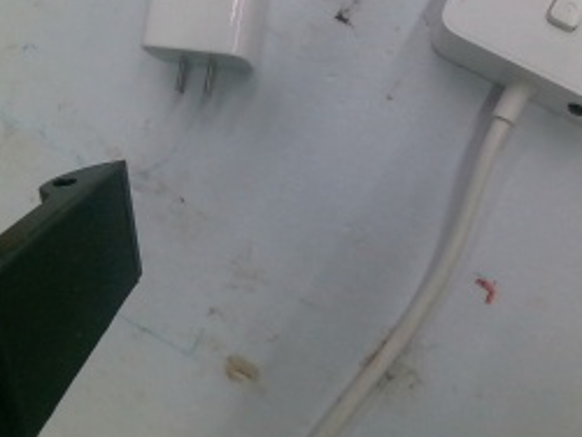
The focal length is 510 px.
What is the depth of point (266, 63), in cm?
23.2
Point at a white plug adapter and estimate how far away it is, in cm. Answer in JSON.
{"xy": [206, 15], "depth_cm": 21.0}
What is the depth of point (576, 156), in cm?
21.6
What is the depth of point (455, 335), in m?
0.214
